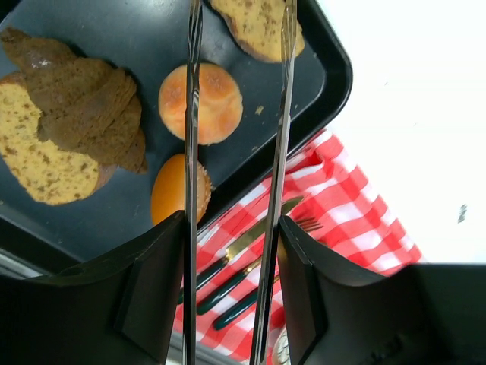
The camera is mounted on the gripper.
Turn this photo upside down. Is the dark croissant at (87,106) then to the left or right of the gripper? -> Right.
If the bigger seeded slice at (34,163) and the bread at (258,26) exchange spots in this image, where does the bigger seeded slice at (34,163) sit relative to the bread at (258,26), right or left? -> Right.
Would choosing the bigger seeded slice at (34,163) be an error if the request was for whichever of the bigger seeded slice at (34,163) and the bread at (258,26) is further right in the image? -> Yes.
If the gripper swept sideways toward the dark croissant at (87,106), which of its sides, left or right, would the gripper reach last, as seen from the camera? -> Left.
